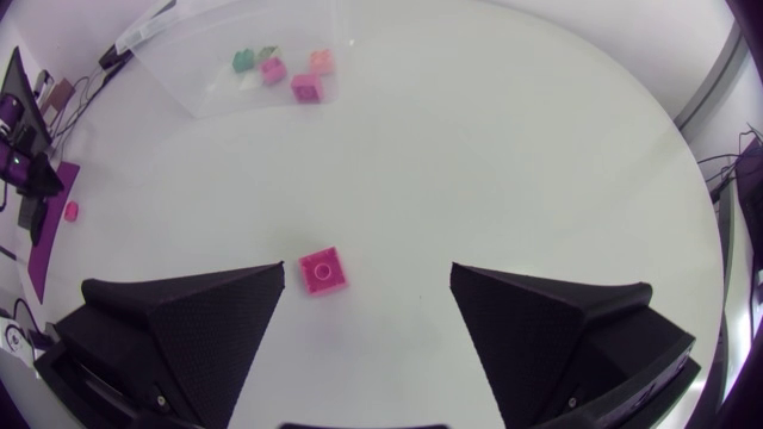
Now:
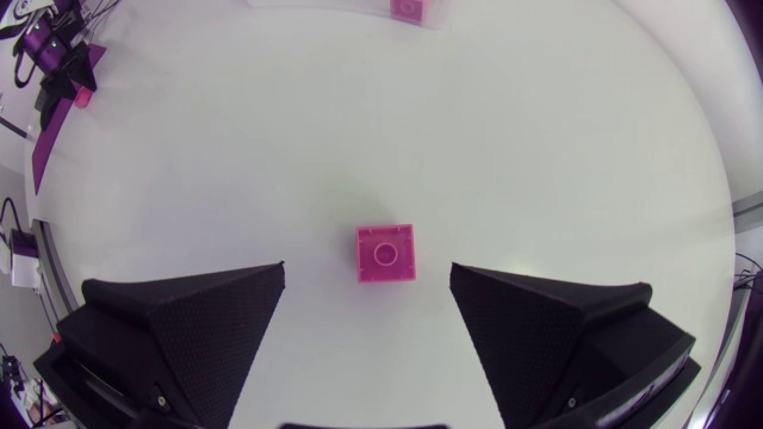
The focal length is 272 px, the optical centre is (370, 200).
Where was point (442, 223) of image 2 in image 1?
[363, 242]
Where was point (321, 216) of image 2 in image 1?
[278, 261]
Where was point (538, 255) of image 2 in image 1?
[449, 242]
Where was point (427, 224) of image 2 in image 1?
[352, 246]
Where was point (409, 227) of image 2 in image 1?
[333, 249]
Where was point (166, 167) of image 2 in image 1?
[160, 255]
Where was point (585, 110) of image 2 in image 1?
[469, 117]
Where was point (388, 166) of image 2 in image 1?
[315, 214]
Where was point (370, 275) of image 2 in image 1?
[316, 288]
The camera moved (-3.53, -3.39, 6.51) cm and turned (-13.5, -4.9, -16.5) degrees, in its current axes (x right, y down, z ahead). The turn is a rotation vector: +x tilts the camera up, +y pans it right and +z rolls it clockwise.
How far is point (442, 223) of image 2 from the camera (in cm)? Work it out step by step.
Same point in image 1: (363, 242)
Lens distortion: small
Corrected for the turn = (363, 242) rotated by (13.5, 4.9, 16.5) degrees = (384, 178)
Disparity in x = 384 - 442 = -58 px
Pixels from centre = 384 - 370 = 14 px
Depth = (focal length * move right - pixels from centre * move ahead) / disparity = (272 * (-3.53) - 14 * 6.51) / (-58) = (-960.16 - 91.14) / (-58) = -1051.3 / (-58) = 18.1 cm
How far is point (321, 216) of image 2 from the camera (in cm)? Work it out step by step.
Same point in image 1: (278, 261)
Lens distortion: small
Corrected for the turn = (278, 261) rotated by (13.5, 4.9, 16.5) degrees = (300, 172)
Disparity in y = 172 - 216 = -44 px
Pixels from centre = 172 - 200 = -28 px
Depth = (focal length * move down - pixels from centre * move ahead) / disparity = (272 * (-3.39) - (-28) * 6.51) / (-44) = (-922.08 - (-182.28)) / (-44) = -739.8 / (-44) = 16.8 cm
